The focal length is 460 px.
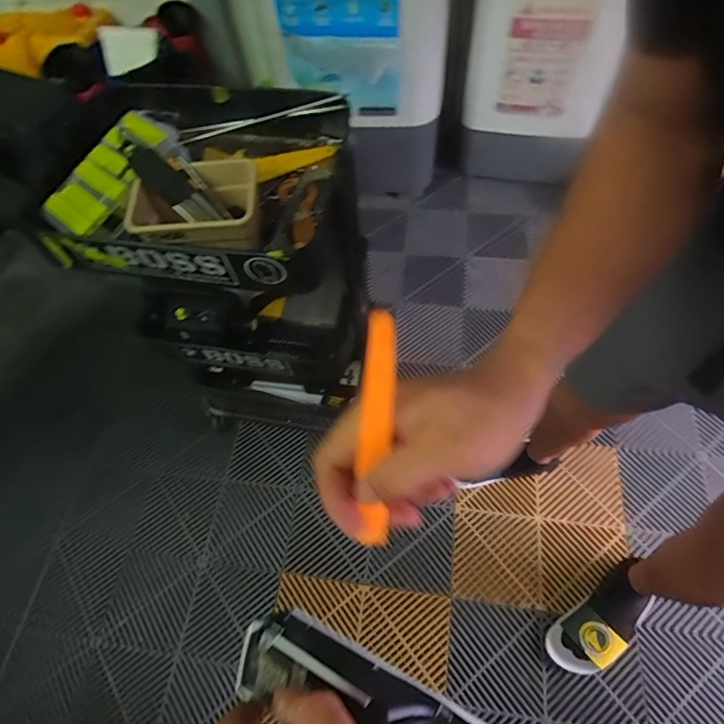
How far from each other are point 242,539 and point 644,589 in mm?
871

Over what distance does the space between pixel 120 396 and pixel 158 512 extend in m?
0.319

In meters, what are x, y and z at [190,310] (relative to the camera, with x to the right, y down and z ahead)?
(-0.311, -0.094, 0.840)

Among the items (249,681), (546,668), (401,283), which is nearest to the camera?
(249,681)

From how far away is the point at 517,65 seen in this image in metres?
1.254

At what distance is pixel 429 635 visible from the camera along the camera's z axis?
3.325 ft

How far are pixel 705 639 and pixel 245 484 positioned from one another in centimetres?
108.1

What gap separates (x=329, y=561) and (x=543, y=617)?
490 mm

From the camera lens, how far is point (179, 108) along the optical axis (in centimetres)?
71.3

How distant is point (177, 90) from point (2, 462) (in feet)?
3.814

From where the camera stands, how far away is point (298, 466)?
1.197m

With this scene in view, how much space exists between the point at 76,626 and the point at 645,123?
4.487 feet

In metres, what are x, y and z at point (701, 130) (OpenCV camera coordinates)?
(0.207, -0.142, 0.283)

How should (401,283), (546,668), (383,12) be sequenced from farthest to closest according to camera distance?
1. (401,283)
2. (383,12)
3. (546,668)

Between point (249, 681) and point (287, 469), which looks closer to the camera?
point (249, 681)

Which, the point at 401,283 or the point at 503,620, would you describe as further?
the point at 401,283

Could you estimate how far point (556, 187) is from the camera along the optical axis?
1573 millimetres

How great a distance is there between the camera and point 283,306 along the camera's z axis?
904 mm

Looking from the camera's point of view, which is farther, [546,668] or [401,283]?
[401,283]

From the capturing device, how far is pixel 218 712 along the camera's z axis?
984 mm

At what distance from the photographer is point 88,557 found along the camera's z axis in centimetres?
112.5

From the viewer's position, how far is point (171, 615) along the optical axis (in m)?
1.061

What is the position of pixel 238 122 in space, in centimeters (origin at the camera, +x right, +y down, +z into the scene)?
(-19.2, -37.1, 71.7)
